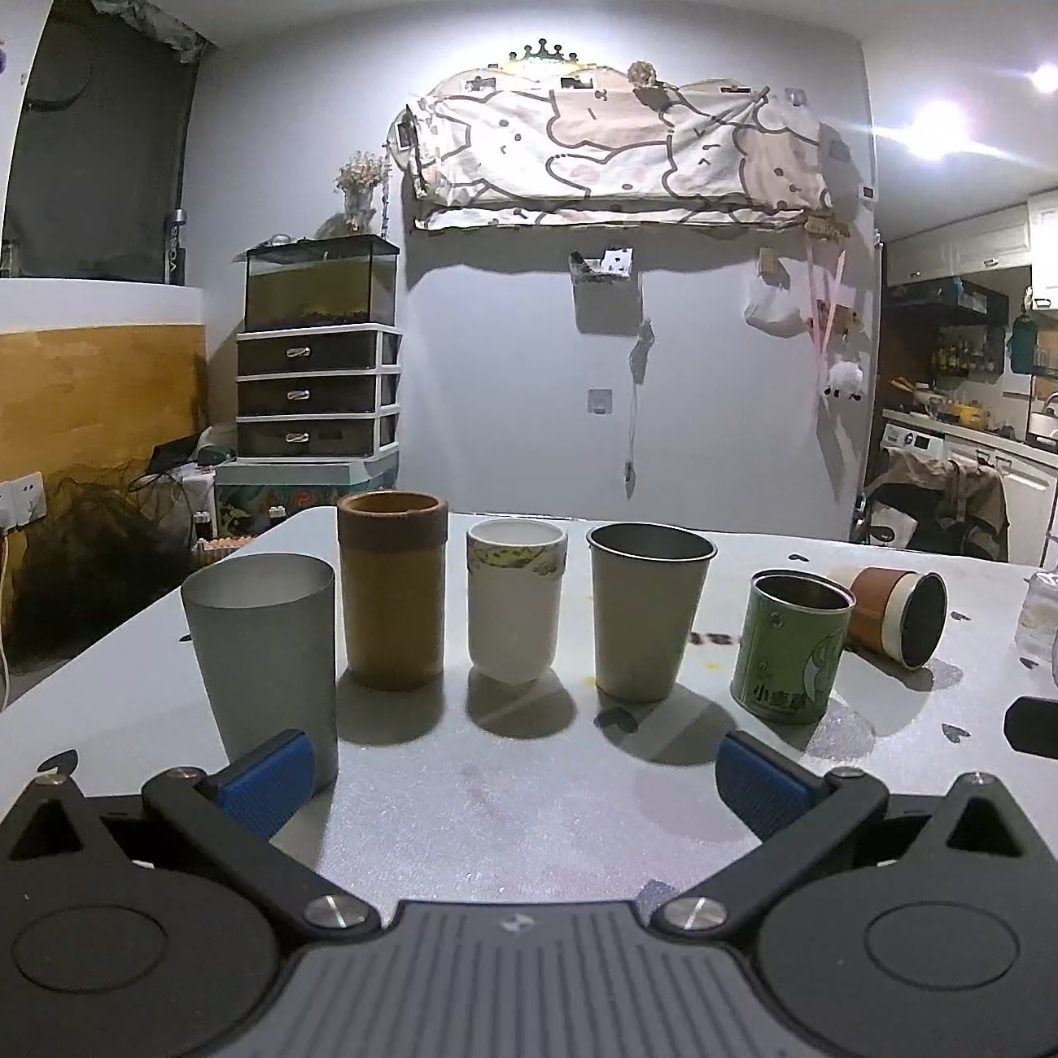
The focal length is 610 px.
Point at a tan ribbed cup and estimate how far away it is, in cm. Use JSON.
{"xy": [392, 534], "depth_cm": 35.4}
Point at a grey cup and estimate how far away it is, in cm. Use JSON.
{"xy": [261, 615], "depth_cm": 23.9}
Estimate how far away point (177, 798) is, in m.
0.08
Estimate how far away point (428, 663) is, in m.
0.40
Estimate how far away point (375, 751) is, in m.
0.33
